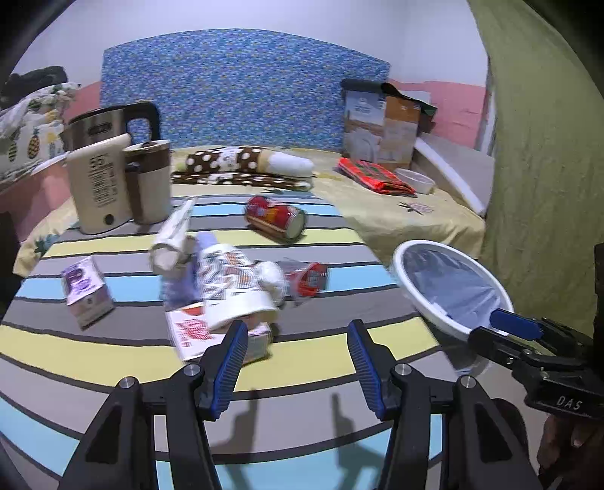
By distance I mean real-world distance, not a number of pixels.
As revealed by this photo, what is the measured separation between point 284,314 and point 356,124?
1382 mm

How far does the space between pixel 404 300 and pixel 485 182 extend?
1042 millimetres

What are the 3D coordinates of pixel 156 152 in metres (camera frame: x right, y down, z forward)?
(-0.220, -0.174, 0.279)

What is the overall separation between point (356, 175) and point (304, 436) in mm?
987

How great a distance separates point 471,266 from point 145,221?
61.0cm

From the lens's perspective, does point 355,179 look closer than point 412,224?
No

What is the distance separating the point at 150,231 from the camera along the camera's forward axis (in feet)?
1.04

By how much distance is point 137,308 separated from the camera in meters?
0.20

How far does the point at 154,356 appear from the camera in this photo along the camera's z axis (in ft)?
0.53

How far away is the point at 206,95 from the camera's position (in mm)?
1014

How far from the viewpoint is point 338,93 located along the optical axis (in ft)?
3.99

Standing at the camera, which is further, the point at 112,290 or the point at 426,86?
the point at 426,86

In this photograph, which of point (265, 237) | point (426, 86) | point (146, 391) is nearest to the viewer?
point (146, 391)

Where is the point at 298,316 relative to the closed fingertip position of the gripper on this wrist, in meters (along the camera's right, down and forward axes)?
(0.000, 0.017, 0.096)

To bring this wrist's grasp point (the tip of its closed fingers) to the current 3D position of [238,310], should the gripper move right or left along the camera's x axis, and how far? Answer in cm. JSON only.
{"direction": "left", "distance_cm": 4.4}

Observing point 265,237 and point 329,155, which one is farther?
point 329,155

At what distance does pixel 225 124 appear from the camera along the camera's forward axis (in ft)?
3.83

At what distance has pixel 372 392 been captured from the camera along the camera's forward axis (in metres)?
0.07

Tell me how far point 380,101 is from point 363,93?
165mm

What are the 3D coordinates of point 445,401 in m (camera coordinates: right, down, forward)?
(0.053, 0.050, 0.060)

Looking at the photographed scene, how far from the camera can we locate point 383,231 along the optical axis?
66.9 cm

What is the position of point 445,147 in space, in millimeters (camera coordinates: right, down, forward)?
(834, -668, 1010)

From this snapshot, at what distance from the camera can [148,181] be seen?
28.8cm

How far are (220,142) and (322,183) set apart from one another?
0.81m

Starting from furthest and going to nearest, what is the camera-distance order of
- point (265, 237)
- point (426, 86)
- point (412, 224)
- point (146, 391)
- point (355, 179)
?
point (426, 86)
point (355, 179)
point (412, 224)
point (265, 237)
point (146, 391)

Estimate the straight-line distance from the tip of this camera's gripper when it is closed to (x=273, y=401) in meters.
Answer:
0.07

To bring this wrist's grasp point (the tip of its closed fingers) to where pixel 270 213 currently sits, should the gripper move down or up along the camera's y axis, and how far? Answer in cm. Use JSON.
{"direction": "up", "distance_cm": 10.6}
